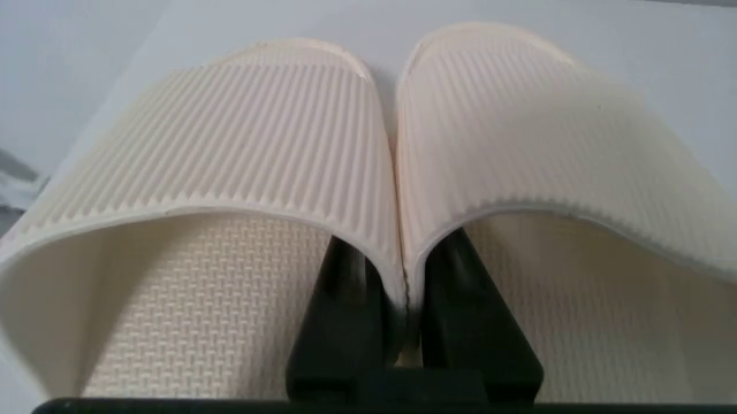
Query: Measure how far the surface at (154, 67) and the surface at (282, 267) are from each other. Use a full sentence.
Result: The estimated distance from the surface at (282, 267) to the surface at (154, 67) is 23.5 centimetres.
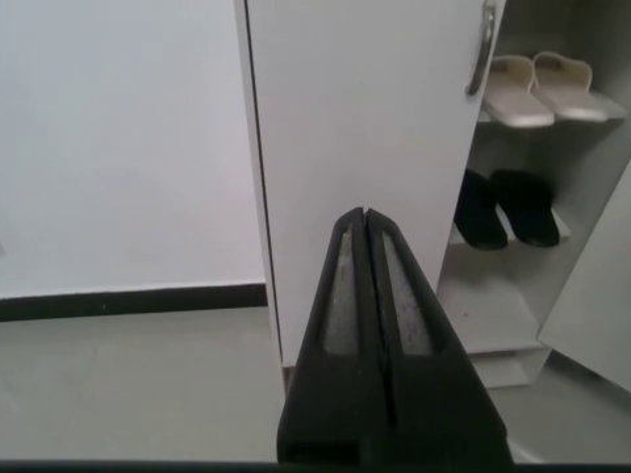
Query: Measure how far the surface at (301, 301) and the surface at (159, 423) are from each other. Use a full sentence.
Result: The estimated distance from the surface at (159, 423) to the surface at (301, 301) is 46.4 centimetres.
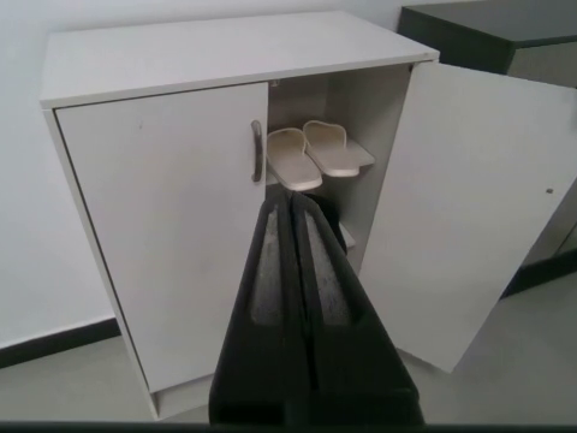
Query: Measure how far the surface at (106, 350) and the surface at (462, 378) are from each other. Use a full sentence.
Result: The estimated distance from the surface at (462, 378) to the surface at (106, 350) is 100.6 centimetres.
